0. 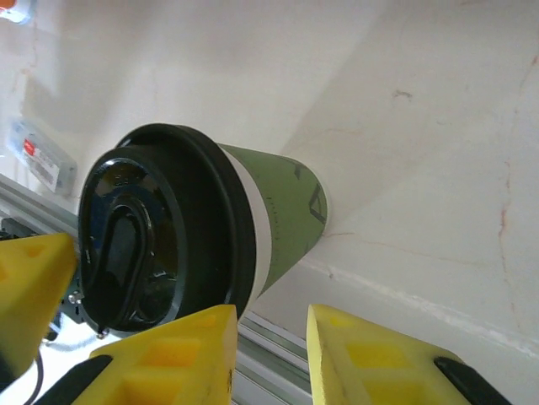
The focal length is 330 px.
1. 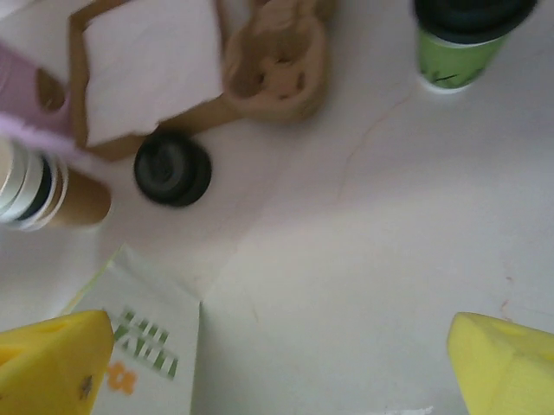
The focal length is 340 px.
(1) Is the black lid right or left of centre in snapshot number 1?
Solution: Right
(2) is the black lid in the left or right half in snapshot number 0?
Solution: Left
